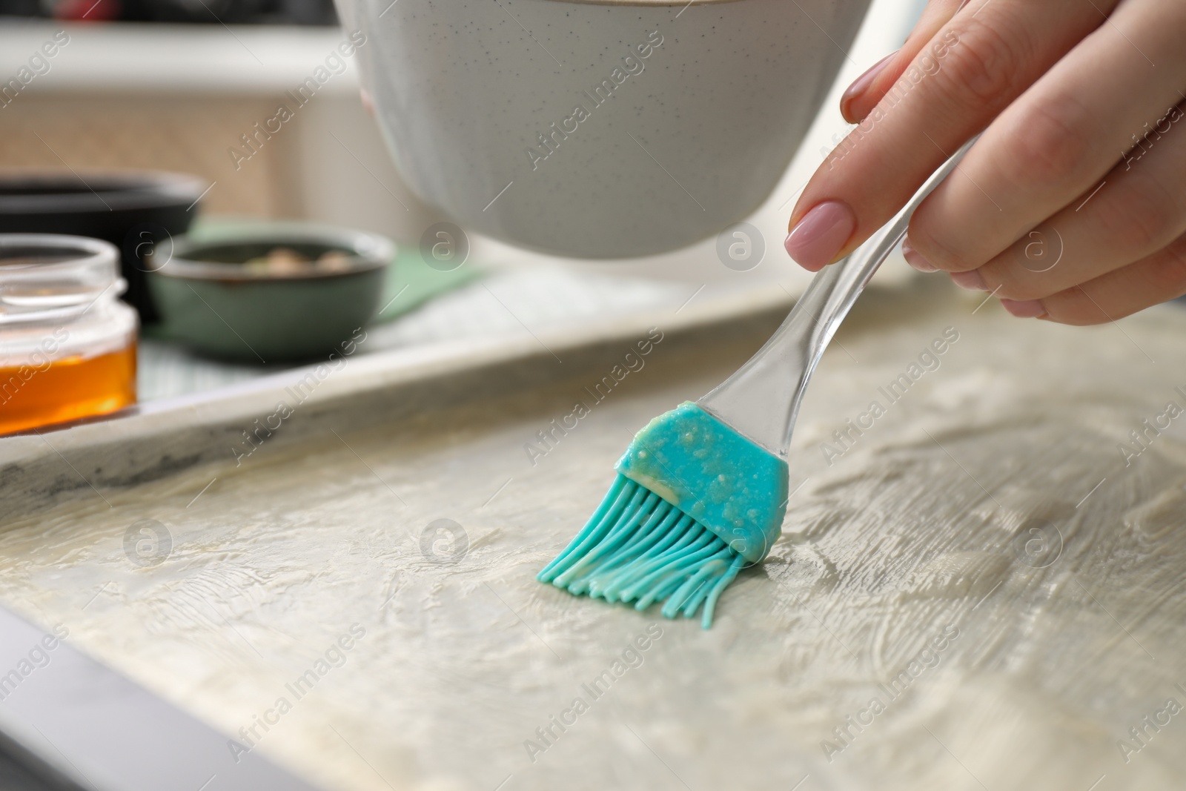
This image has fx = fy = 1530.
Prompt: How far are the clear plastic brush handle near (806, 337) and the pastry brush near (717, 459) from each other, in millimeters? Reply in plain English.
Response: The clear plastic brush handle near (806, 337) and the pastry brush near (717, 459) are 32 mm apart.

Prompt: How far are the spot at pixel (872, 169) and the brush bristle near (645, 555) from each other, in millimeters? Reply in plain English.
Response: The spot at pixel (872, 169) and the brush bristle near (645, 555) are 90 mm apart.

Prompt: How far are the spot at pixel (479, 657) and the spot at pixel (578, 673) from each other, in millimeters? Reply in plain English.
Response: The spot at pixel (479, 657) and the spot at pixel (578, 673) are 19 mm apart.

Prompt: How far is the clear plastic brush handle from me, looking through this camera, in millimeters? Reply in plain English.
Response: The distance from the camera to the clear plastic brush handle is 319 mm.

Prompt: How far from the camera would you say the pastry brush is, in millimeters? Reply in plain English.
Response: Looking through the camera, the pastry brush is about 317 mm away.

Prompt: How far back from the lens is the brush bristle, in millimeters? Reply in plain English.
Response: In camera coordinates, the brush bristle has a depth of 314 mm.

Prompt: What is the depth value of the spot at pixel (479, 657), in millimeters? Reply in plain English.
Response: From where the picture was taken, the spot at pixel (479, 657) is about 281 mm away.

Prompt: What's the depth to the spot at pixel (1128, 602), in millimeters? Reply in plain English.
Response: The distance between the lens and the spot at pixel (1128, 602) is 308 mm.

